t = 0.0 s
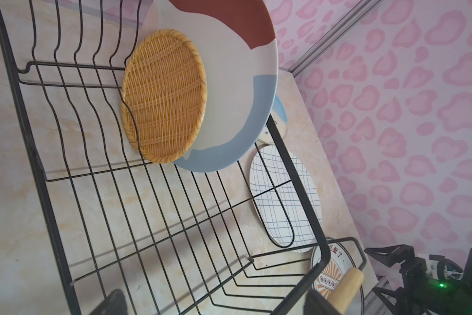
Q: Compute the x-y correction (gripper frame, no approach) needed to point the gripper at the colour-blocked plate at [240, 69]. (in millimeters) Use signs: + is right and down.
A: (39, -77)
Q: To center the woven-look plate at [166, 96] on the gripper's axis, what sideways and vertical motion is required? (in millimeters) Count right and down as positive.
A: (-67, -40)
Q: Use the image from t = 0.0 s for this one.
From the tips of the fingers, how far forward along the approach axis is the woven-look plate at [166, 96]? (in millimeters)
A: 292
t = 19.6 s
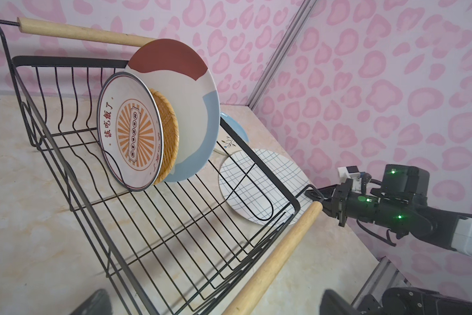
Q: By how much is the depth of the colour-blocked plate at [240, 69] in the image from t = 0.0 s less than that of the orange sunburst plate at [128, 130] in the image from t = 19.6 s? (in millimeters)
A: 144
